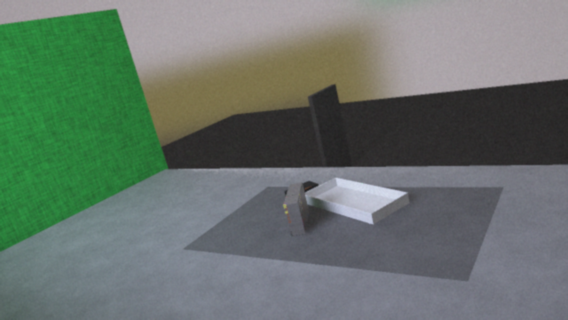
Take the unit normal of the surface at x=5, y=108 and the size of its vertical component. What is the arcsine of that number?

0°.

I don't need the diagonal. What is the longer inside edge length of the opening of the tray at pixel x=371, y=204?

8.6 inches.

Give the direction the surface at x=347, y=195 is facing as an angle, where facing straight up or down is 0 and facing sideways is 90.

0°.

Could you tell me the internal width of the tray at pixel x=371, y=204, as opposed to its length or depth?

4.0 inches.

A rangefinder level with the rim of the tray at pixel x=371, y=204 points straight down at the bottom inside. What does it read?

0.8 inches.

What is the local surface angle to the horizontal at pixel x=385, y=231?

0°.

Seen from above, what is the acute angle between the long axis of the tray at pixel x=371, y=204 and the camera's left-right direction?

55°.

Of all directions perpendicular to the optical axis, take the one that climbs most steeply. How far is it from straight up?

16°.

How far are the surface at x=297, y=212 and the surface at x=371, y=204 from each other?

6.7 inches.

